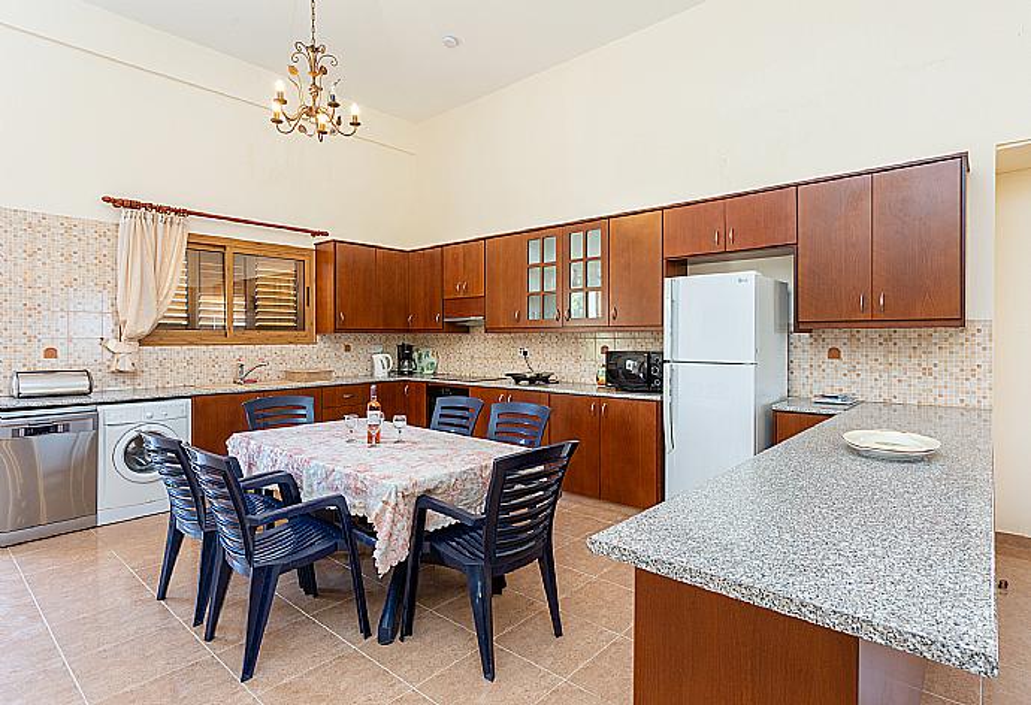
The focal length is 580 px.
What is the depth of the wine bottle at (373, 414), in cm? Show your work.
Opposite edges: (374, 384), (374, 445)
Actual size ≈ 32.0 cm
Apparent size = 445 - 384 = 61 px
Distance from the camera = focal length * actual size / apparent size = 580 * 32.0 / 61 = 304.3 cm
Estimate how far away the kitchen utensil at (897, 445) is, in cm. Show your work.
Opposite edges: (843, 440), (940, 448)
Actual size ≈ 34.9 cm
Apparent size = sqrt((940 - 843)^2 + (448 - 440)^2) = 97 px
Distance from the camera = focal length * actual size / apparent size = 580 * 34.9 / 97 = 208.7 cm
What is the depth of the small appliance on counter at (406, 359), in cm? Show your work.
Opposite edges: (406, 342), (406, 376)
Actual size ≈ 38.0 cm
Apparent size = 376 - 342 = 34 px
Distance from the camera = focal length * actual size / apparent size = 580 * 38.0 / 34 = 648.2 cm
